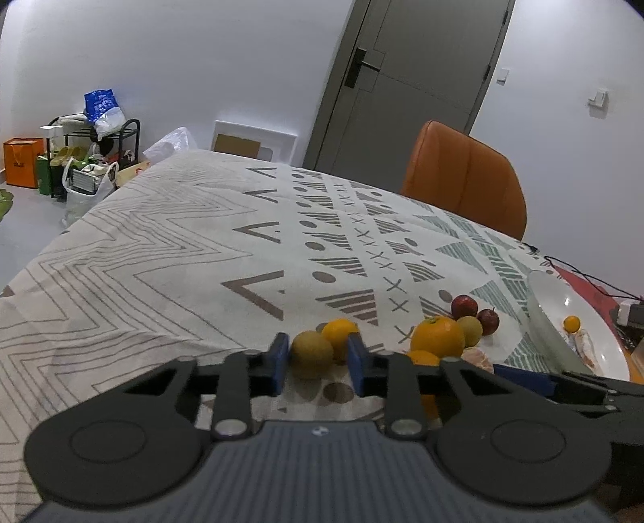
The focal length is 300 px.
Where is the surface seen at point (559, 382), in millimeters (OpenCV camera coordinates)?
(162, 77, 143)

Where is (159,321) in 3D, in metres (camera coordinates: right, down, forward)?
(-0.095, 0.031, 0.158)

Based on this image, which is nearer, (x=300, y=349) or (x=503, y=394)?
(x=503, y=394)

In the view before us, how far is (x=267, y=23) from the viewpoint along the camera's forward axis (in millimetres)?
1137

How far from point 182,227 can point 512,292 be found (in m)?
0.386

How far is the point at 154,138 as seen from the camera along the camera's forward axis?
4.686 feet

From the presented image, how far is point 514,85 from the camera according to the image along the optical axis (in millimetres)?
1119

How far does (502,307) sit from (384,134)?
1.497 meters

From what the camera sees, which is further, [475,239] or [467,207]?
[467,207]

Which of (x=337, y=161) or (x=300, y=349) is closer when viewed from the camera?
(x=300, y=349)

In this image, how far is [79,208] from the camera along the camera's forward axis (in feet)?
3.759

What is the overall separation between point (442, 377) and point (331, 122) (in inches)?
64.15

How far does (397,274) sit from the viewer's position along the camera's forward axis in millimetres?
264

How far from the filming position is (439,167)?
68.6 cm

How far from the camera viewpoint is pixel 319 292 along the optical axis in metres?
0.217

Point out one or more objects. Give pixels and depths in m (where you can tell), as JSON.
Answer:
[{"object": "black rack", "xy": [88, 157], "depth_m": 1.188}, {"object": "small orange", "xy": [339, 331], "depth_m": 0.174}, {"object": "brown-green round fruit", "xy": [312, 354], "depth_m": 0.156}, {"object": "peeled segment", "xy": [586, 349]}]

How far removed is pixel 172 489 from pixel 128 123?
176.1cm

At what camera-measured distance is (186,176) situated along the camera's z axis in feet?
1.072
